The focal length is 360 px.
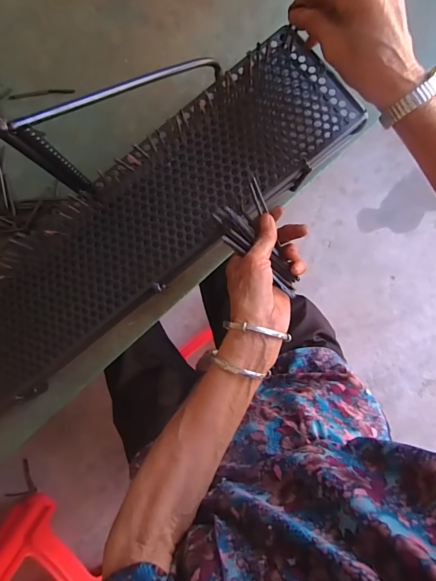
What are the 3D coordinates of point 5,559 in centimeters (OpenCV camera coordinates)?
(-53.2, 66.8, 86.5)

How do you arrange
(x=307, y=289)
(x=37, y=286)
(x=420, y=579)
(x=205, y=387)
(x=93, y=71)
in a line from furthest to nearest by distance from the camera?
(x=307, y=289) → (x=93, y=71) → (x=37, y=286) → (x=205, y=387) → (x=420, y=579)

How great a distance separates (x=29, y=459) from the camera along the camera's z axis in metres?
1.04

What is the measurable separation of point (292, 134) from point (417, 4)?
12.71 inches

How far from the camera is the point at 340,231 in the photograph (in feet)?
3.78

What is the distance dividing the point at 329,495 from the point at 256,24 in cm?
56.7

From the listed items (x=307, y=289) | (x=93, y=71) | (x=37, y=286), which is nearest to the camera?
(x=37, y=286)

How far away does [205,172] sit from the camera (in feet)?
1.33

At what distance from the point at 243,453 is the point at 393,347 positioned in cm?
88.0

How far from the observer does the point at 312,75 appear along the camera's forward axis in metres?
0.41

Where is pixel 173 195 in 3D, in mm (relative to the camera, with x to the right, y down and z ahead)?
(-53, -112, 406)

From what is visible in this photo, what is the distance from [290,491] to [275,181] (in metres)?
0.31

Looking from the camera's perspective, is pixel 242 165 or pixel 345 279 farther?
pixel 345 279

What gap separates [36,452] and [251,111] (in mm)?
1094

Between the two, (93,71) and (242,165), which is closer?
(242,165)

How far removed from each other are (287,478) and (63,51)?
613mm

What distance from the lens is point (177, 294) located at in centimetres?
48.9

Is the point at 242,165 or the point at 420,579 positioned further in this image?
the point at 242,165

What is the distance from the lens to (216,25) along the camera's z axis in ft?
1.60

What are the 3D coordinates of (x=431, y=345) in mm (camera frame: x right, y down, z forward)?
(613, 156, 1101)

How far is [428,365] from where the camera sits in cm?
110.0

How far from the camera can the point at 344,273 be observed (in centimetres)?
115.1

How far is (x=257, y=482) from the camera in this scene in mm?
359
